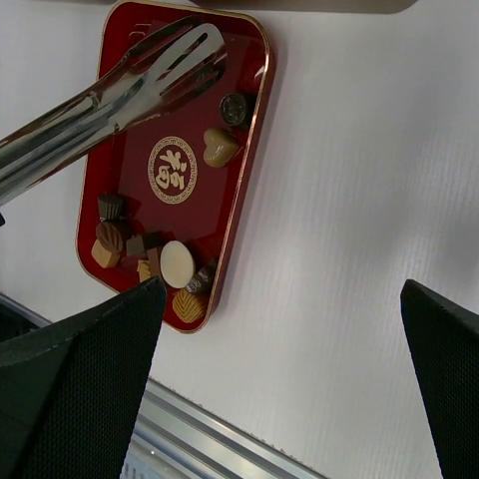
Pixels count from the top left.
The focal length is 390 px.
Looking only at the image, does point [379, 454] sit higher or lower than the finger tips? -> lower
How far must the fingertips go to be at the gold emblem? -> 21.2 cm
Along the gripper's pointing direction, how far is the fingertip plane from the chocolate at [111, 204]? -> 16.1 cm
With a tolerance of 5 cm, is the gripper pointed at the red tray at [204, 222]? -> no
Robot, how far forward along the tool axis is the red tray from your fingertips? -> 12.9 cm
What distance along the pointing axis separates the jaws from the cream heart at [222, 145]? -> 15.3 cm
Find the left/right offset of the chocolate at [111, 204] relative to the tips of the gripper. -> left: 15.5 cm
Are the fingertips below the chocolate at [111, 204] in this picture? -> yes
